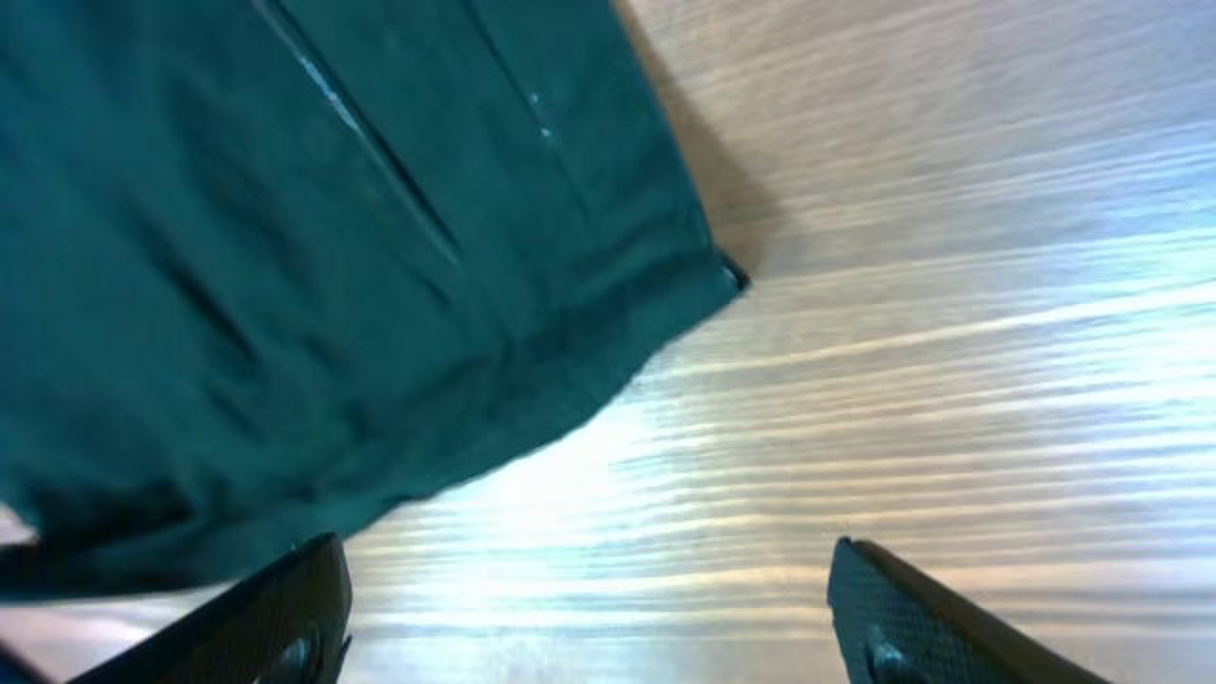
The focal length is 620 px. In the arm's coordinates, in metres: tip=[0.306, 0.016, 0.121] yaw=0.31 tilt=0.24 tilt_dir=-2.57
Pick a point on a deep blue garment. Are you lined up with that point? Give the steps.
Deep blue garment: at (361, 255)
Spot straight below the gripper: (692, 267)
Error right in the picture ≈ -0.126 m
Error up in the picture ≈ -0.008 m
Picture right, in the arm's axes = (cos(yaw), sin(yaw)) = (cos(0.31), sin(0.31)) = (0.952, 0.305)
Picture up, in the arm's axes = (-sin(yaw), cos(yaw)) = (-0.305, 0.952)
Move = error right × picture right + error up × picture up = -0.126 × (0.952, 0.305) + (-0.008) × (-0.305, 0.952) = (-0.118, -0.046) m
Goal = tip + move = (0.306, 0.016) + (-0.118, -0.046) = (0.188, -0.030) m
Length of the move = √((-0.118)² + (-0.046)²) = 0.127 m
Lined up (within 0.02 m)? 0.127 ≥ 0.02, so no
